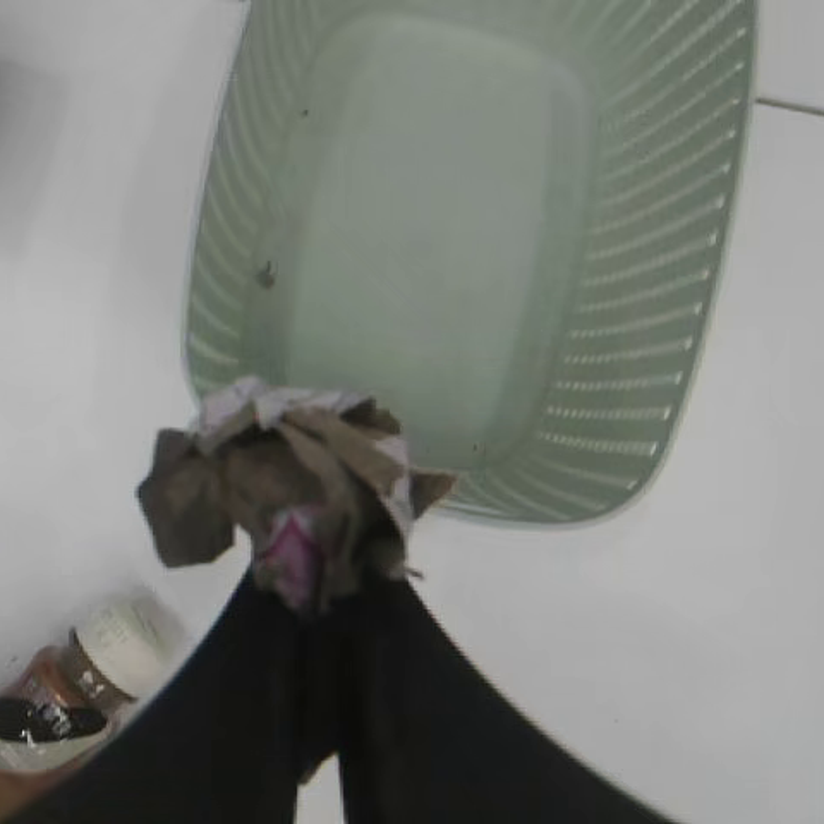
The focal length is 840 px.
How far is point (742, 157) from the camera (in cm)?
26.6
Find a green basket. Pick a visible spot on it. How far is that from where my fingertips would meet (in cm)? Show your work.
Where the fingertips would meet: at (316, 555), depth: about 12.1 cm
Green basket: at (467, 201), depth: about 34.8 cm
Ahead = object depth - fingertip depth = 34.8 - 12.1 = 22.7 cm
Right of the fingertips: about 6.0 cm
Down from the fingertips: about -9.9 cm
Distance = sqrt(ahead^2 + right^2 + down^2) = sqrt(22.7^2 + 6.0^2 + (-9.9)^2) = 25.5 cm
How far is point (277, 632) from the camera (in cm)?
8.9
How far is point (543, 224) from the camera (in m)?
0.349
